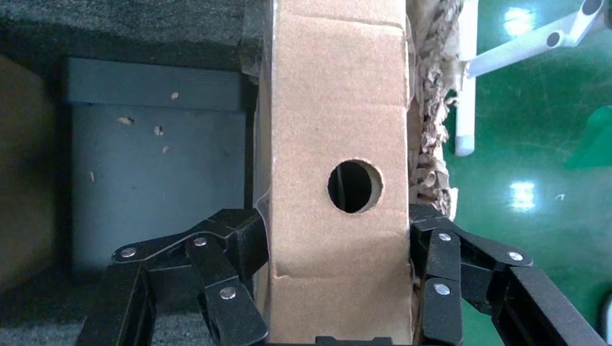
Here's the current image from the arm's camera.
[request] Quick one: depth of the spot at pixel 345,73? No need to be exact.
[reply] about 5 inches
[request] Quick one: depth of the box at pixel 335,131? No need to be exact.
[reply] about 5 inches
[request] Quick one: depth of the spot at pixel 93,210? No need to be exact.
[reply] about 14 inches
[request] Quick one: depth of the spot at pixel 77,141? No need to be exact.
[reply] about 13 inches
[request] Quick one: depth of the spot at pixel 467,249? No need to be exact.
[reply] about 5 inches
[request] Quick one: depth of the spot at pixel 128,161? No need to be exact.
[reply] about 14 inches
